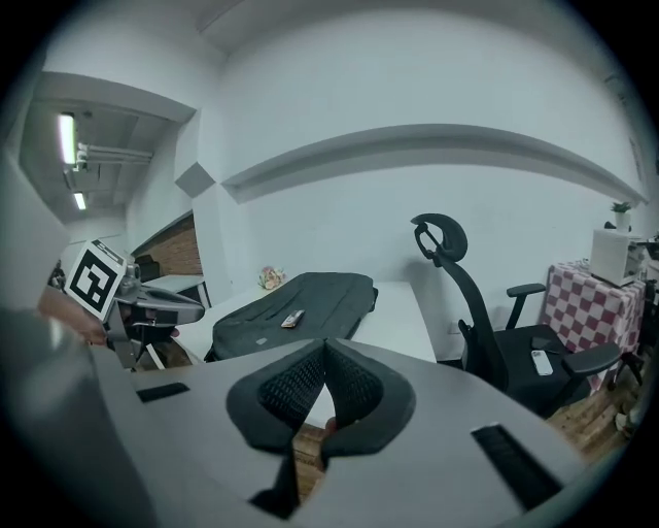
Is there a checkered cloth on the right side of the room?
Yes, there is.

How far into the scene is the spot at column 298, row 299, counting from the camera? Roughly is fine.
Approx. 48 centimeters.

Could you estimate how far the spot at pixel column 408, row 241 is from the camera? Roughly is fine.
Approx. 79 centimeters.

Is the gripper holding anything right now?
No, the gripper doesn't appear to be holding anything.

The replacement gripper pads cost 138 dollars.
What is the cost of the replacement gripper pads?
138 dollars

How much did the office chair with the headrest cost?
I can't tell the chair's price from the photo.

